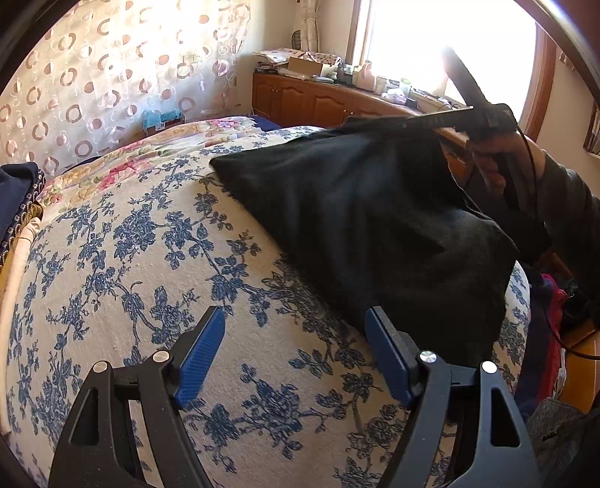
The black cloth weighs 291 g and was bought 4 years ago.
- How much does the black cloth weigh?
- 291 g
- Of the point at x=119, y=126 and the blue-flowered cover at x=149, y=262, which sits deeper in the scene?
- The point at x=119, y=126 lies farther out.
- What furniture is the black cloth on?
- Bed
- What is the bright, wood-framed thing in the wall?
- A window
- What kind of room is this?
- A bedroom
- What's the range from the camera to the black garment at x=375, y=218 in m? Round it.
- It's roughly 0.19m from the lens.
